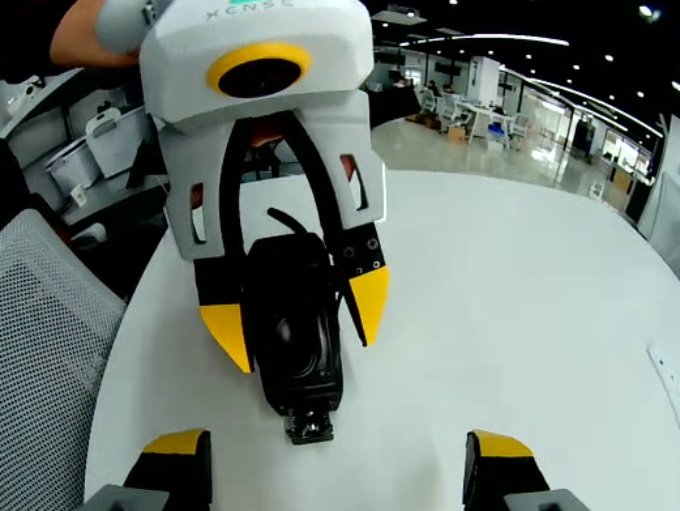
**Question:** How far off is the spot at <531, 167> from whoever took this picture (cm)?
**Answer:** About 315.5 centimeters.

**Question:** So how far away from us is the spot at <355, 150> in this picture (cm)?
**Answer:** About 11.8 centimeters.

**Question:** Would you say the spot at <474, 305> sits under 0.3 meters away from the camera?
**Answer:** Yes.

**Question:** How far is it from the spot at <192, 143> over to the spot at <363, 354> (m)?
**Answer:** About 0.162 meters.

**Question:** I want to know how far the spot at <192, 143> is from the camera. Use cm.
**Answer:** About 10.3 centimeters.

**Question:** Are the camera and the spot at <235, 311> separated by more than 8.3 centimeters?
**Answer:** Yes.

